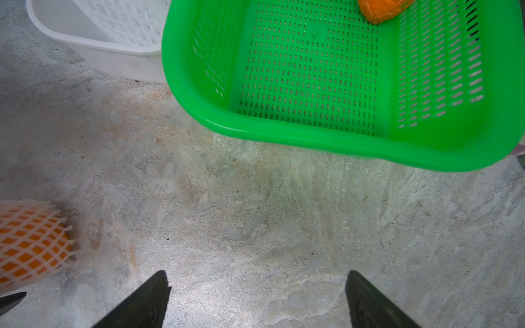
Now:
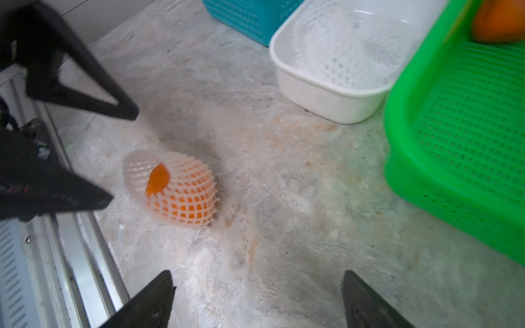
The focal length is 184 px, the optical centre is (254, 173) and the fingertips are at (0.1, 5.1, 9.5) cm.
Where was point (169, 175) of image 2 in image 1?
out of view
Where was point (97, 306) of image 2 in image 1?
out of view
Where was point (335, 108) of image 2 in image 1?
[153, 70]
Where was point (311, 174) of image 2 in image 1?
[165, 151]
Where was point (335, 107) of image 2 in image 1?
[153, 69]
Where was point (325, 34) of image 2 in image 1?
out of view
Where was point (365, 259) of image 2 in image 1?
[235, 206]
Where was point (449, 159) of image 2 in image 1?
[277, 96]
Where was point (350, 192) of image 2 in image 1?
[206, 152]
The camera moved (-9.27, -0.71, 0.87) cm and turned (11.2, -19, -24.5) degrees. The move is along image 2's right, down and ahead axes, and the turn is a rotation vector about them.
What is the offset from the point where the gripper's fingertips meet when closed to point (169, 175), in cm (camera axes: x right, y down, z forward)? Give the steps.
Same point in image 1: out of view, so can't triangulate
Depth by eye ≈ 18.3 cm
Right of the camera = (x - centre x) * depth / focal length = (169 - 254) * 18.3 / 184 = -8.5 cm
Down from the camera = (y - centre y) * depth / focal length = (175 - 173) * 18.3 / 184 = 0.2 cm
From the fingertips = (right, down, depth) - fingertips = (-8.5, 0.2, 18.3) - (0.1, 5.1, 9.5) = (-8.6, -4.9, 8.8) cm
Between the fingers? no
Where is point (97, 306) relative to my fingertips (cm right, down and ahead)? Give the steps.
Same point in image 1: out of view, so can't triangulate
Depth by eye ≈ 21.8 cm
Right of the camera ≈ -18.6 cm
Down from the camera ≈ 14.6 cm
From the fingertips = (right, down, depth) - fingertips = (-18.6, 14.6, 21.8) - (0.1, 5.1, 9.5) = (-18.7, 9.5, 12.3) cm
Between the fingers? no
